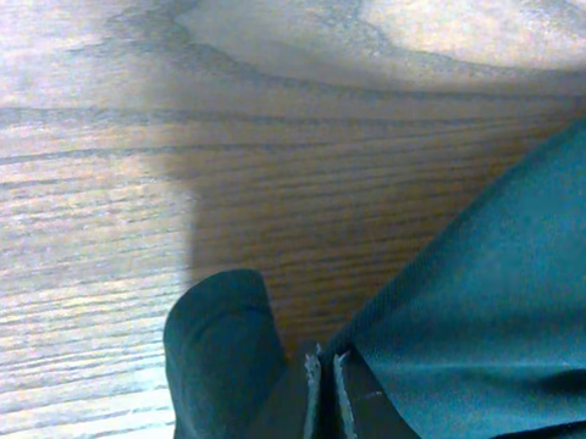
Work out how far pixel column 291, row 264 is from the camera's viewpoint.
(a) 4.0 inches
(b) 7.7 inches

b

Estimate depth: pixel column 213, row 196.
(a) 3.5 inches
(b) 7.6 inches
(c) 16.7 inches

b

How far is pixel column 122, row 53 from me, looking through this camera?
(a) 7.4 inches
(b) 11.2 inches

a

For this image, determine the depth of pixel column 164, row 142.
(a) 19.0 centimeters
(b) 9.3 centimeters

a

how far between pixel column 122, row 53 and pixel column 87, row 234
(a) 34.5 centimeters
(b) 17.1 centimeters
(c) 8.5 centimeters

c

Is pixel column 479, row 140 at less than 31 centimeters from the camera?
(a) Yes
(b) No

a

